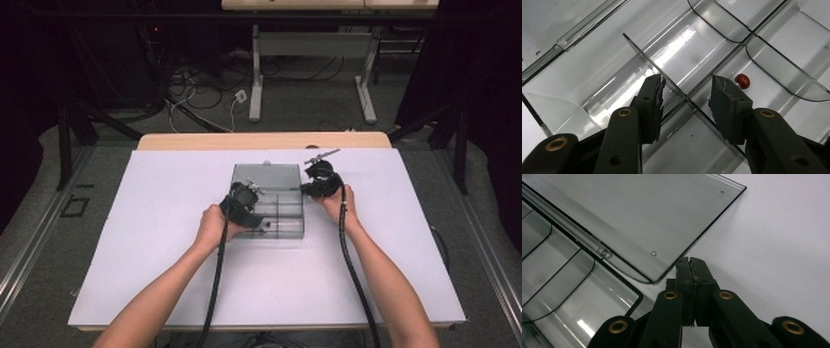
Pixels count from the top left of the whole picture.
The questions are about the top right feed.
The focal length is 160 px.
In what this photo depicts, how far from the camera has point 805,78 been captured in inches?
4.52

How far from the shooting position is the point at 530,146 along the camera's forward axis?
0.116 metres

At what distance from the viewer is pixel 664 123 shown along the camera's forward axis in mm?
112

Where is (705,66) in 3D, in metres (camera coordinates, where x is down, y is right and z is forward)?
(-0.015, 0.022, 0.121)

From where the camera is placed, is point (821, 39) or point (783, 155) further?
point (821, 39)

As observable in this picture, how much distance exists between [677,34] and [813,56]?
10.5 centimetres

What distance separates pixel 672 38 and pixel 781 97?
0.093 m

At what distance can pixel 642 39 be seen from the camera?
0.129 m

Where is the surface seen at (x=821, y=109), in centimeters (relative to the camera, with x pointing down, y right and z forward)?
(1.6, 10.2, 11.0)

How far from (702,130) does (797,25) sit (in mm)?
113

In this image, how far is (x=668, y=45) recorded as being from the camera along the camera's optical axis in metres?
0.127

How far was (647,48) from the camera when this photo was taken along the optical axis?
0.417 ft

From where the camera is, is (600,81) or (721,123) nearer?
(721,123)

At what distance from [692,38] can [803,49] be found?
8.5 cm

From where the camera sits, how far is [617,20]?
135 millimetres

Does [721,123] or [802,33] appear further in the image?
[802,33]

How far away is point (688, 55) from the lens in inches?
4.87
